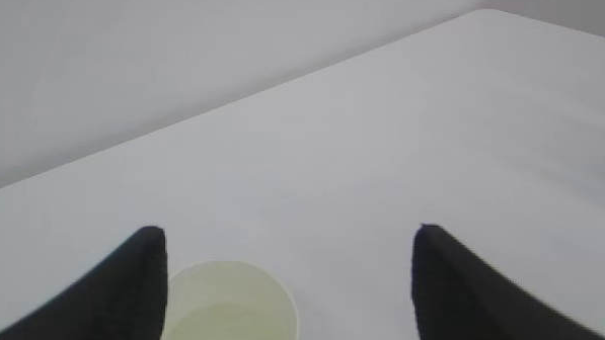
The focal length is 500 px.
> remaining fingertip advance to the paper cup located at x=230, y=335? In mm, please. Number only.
125
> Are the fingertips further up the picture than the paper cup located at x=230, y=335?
yes
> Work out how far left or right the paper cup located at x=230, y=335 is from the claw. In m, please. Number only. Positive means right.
-0.03
